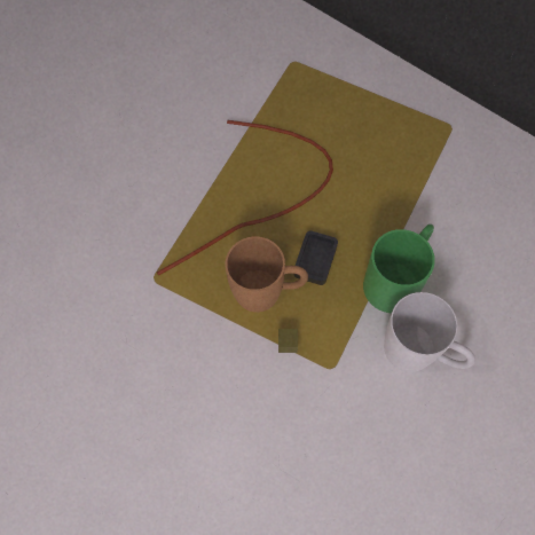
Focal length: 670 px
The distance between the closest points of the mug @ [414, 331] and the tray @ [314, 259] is 11 cm.
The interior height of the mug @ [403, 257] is 10 cm.
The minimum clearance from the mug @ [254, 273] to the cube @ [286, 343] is 3 cm.
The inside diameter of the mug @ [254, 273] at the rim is 7 cm.
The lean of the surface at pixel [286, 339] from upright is 90 deg.
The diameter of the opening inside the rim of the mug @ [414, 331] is 8 cm.
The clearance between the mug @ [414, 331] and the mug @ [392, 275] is 1 cm.
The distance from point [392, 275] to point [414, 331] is 8 cm.
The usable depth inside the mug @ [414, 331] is 10 cm.
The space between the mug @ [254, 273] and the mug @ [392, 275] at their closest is 8 cm.
